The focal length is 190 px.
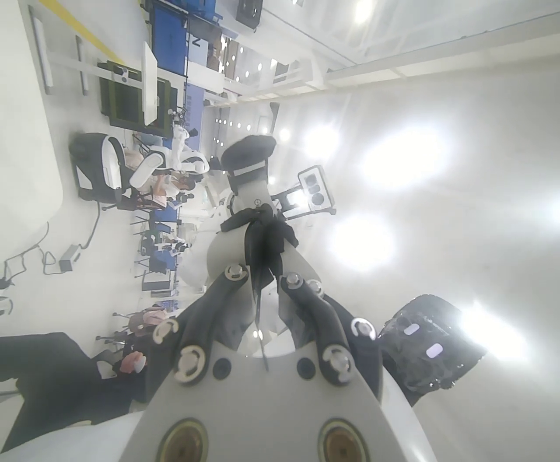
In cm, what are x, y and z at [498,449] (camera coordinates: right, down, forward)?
(321.3, 307.1, 272.3)

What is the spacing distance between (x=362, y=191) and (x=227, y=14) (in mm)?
5172

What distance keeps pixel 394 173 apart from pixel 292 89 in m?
3.976

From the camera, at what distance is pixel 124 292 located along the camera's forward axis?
3.598 m

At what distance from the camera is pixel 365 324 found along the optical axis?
0.073 metres

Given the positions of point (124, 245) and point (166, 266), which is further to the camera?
point (166, 266)

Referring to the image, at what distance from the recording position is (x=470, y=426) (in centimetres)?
294.2

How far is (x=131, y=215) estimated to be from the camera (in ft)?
12.853

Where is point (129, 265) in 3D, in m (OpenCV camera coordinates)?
(-2.749, 0.716, 3.844)

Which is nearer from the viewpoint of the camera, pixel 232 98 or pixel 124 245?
pixel 124 245

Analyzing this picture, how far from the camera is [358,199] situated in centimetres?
436.1

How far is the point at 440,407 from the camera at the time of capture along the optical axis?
10.537 ft

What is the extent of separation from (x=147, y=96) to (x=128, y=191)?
135.5 centimetres

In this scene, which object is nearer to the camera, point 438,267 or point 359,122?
point 438,267

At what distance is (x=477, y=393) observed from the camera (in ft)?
9.573

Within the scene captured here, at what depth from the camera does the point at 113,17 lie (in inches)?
103.41

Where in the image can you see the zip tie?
(258, 316)

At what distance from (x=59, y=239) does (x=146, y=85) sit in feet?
5.037
